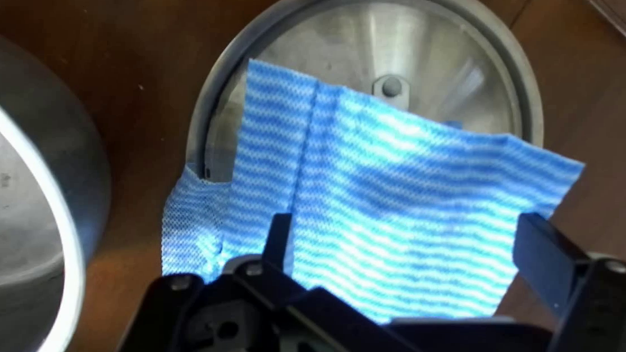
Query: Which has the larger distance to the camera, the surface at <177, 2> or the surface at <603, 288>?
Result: The surface at <177, 2>
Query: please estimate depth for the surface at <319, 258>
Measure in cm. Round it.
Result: 19 cm
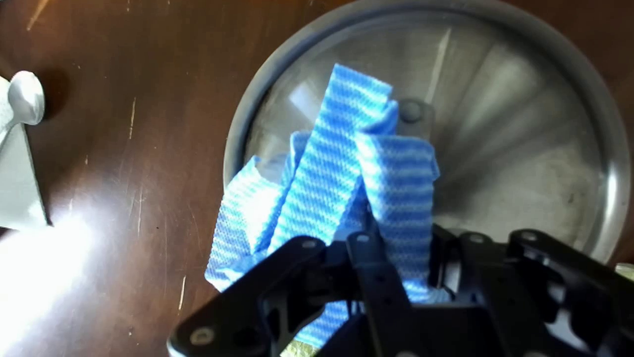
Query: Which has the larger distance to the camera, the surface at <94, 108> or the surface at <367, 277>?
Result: The surface at <94, 108>
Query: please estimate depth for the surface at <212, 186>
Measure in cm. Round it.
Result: 30 cm
